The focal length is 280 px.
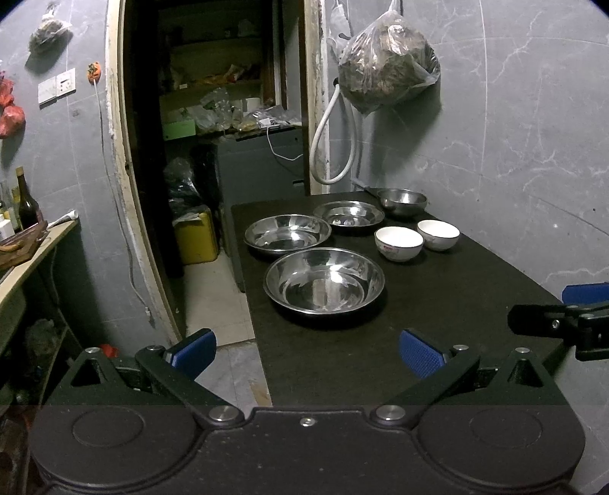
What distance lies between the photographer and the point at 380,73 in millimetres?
526

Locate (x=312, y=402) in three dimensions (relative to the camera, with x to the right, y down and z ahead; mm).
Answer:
(4, 136, 244)

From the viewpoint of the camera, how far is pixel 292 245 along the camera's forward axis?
0.53 m

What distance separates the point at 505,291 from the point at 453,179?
30.9 centimetres

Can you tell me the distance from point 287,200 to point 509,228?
56.5 centimetres

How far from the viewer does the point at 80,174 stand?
2.325 feet

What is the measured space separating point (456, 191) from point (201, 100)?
192.4 cm

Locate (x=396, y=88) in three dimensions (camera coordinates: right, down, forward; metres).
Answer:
(0.207, -0.398, 0.548)

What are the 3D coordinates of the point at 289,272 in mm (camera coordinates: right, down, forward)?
(-27, 20, 417)

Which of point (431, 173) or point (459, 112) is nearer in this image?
point (459, 112)

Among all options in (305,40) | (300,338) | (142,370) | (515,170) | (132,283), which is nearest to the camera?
(142,370)

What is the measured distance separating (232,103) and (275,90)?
1.093 feet

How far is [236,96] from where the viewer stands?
5.951 ft

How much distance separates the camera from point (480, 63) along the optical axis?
0.38 metres

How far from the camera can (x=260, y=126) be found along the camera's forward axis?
4.401 feet

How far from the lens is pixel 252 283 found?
424 millimetres

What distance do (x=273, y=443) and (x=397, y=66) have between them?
67.2 cm

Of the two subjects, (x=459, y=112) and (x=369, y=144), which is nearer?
(x=459, y=112)

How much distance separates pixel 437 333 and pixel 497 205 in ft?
1.09

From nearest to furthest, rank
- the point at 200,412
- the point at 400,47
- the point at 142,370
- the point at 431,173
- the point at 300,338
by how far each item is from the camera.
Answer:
the point at 200,412
the point at 142,370
the point at 300,338
the point at 400,47
the point at 431,173

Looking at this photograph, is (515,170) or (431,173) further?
(431,173)

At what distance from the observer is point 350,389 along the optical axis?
0.26 m

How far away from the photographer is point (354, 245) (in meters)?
0.53
